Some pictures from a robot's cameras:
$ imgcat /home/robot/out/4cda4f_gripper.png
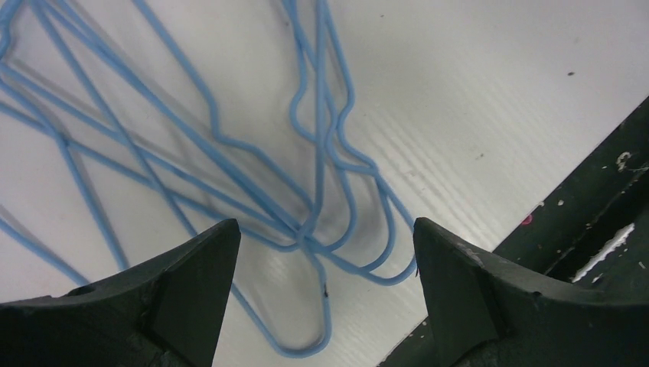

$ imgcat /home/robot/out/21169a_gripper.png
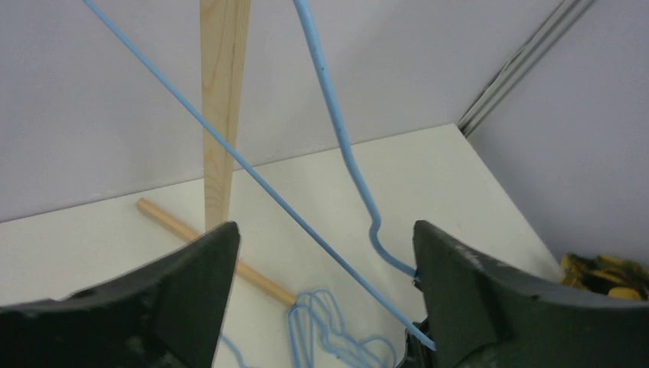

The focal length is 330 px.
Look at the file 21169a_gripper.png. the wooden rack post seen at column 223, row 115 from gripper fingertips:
13.5 cm
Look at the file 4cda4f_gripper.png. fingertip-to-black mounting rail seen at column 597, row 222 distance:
16.6 cm
